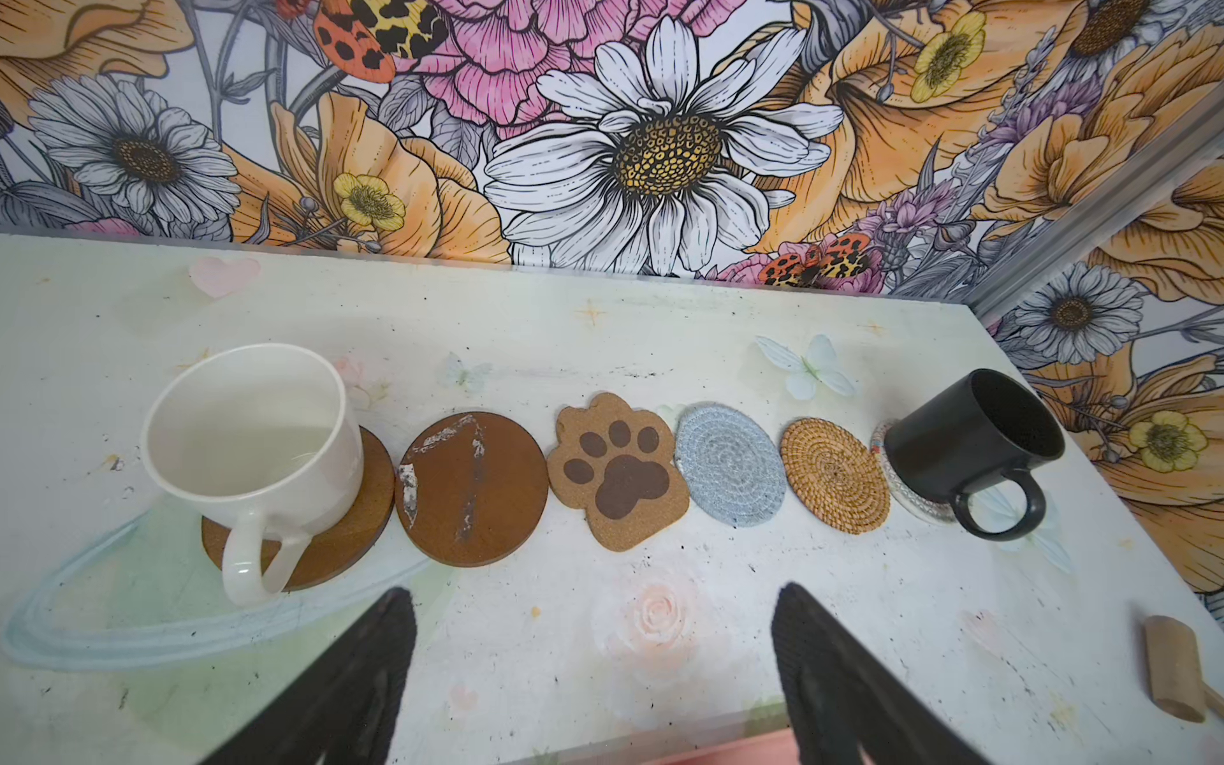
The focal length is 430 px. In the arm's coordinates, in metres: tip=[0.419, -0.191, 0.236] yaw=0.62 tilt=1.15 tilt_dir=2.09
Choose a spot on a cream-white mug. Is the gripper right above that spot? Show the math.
Cream-white mug: pixel (218, 466)
Going straight down, the gripper lands at: (512, 695)
Gap right in the picture: about -0.174 m
Gap up in the picture: about 0.091 m
Picture right, in the arm's axes = (cos(yaw), sin(yaw)) = (cos(0.62), sin(0.62)) = (0.814, 0.581)
Picture up, in the arm's axes = (-sin(yaw), cos(yaw)) = (-0.581, 0.814)
Move = gap right * picture right + gap up * picture up = -0.174 * (0.814, 0.581) + 0.091 * (-0.581, 0.814) = (-0.195, -0.027) m
Target = tip + move = (0.419, -0.191) + (-0.195, -0.027) = (0.224, -0.218) m
Length of the move = sqrt((-0.195)^2 + (-0.027)^2) = 0.197 m
Lined up (within 0.02 m)? 0.197 >= 0.02, so no
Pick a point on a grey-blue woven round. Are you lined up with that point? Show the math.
Grey-blue woven round: pixel (728, 460)
Going straight down, the gripper lands at: (512, 695)
Gap right in the picture: about 0.174 m
Gap up in the picture: about 0.160 m
Picture right, in the arm's axes = (cos(yaw), sin(yaw)) = (cos(0.62), sin(0.62)) = (0.814, 0.581)
Picture up, in the arm's axes = (-sin(yaw), cos(yaw)) = (-0.581, 0.814)
Move = gap right * picture right + gap up * picture up = 0.174 * (0.814, 0.581) + 0.160 * (-0.581, 0.814) = (0.049, 0.231) m
Target = tip + move = (0.419, -0.191) + (0.049, 0.231) = (0.468, 0.040) m
Length of the move = sqrt(0.049^2 + 0.231^2) = 0.236 m
Lined up (within 0.02 m)? 0.236 >= 0.02, so no
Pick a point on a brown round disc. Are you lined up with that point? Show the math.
Brown round disc: pixel (473, 471)
Going straight down, the gripper lands at: (512, 695)
Gap right in the picture: about -0.043 m
Gap up in the picture: about 0.128 m
Picture right, in the arm's axes = (cos(yaw), sin(yaw)) = (cos(0.62), sin(0.62)) = (0.814, 0.581)
Picture up, in the arm's axes = (-sin(yaw), cos(yaw)) = (-0.581, 0.814)
Move = gap right * picture right + gap up * picture up = -0.043 * (0.814, 0.581) + 0.128 * (-0.581, 0.814) = (-0.109, 0.079) m
Target = tip + move = (0.419, -0.191) + (-0.109, 0.079) = (0.310, -0.112) m
Length of the move = sqrt((-0.109)^2 + 0.079^2) = 0.135 m
Lined up (within 0.02 m)? 0.135 >= 0.02, so no
